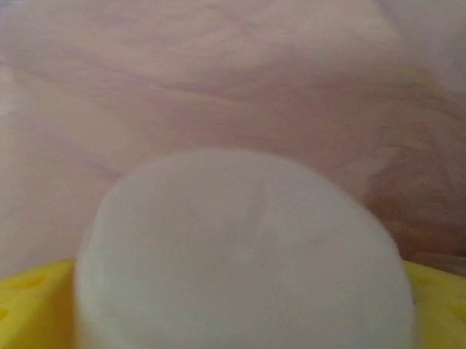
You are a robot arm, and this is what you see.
Prompt: Are my fingertips within 0.06 metres of the white bottle near (229, 264)? (Y/N)
Response: Y.

